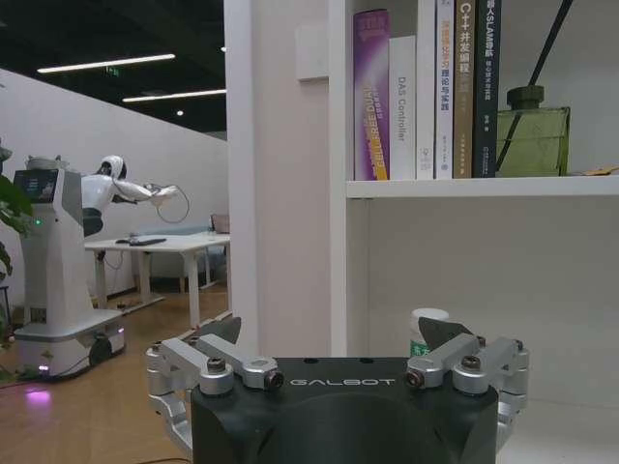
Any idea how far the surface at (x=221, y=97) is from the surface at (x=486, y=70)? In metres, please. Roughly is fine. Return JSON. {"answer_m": 6.2}
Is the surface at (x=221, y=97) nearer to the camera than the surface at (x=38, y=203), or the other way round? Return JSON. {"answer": "surface at (x=38, y=203)"}
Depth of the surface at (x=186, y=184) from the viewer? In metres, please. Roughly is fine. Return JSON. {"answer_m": 5.0}
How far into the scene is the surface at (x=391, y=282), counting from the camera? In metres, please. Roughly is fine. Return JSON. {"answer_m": 0.6}
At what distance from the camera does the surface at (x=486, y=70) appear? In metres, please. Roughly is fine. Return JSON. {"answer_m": 0.4}
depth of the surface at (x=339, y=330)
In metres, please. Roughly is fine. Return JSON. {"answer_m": 0.4}
